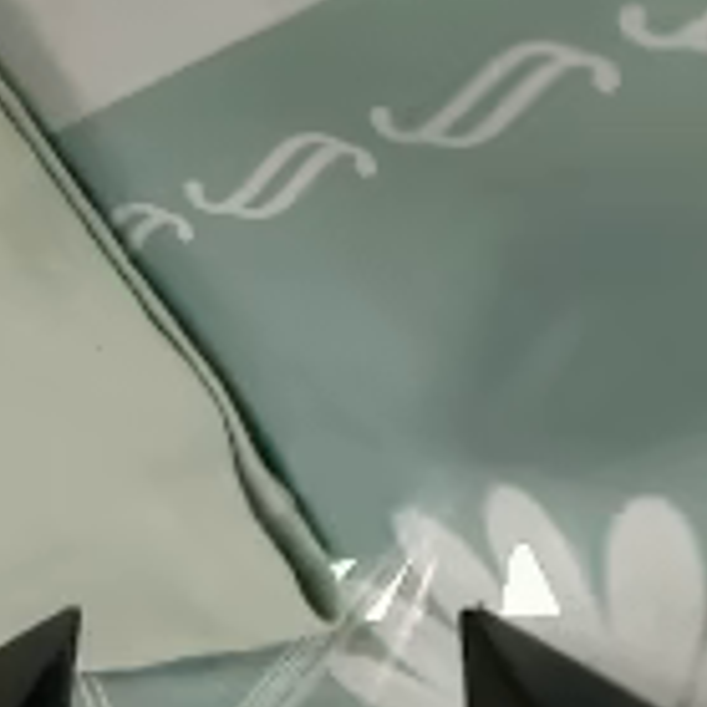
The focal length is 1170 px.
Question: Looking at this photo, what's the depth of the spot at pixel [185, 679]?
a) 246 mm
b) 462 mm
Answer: a

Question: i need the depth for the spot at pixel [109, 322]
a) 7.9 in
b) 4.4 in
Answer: a

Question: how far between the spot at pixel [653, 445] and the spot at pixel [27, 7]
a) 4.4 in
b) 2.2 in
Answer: a

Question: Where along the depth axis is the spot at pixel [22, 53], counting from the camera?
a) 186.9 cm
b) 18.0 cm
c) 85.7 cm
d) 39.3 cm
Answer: b

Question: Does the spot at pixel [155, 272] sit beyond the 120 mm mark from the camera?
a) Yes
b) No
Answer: a

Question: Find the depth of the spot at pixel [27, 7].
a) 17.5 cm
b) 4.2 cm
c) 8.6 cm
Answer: a

